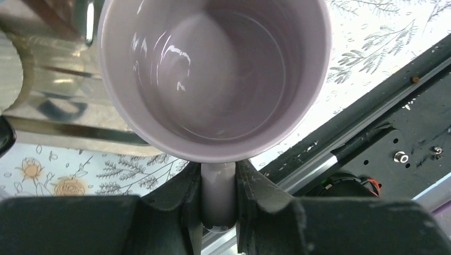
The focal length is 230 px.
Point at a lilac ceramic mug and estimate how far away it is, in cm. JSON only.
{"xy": [213, 64], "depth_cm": 13.4}
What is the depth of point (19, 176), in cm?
21.4
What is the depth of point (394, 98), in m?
0.254
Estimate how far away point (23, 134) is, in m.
0.203
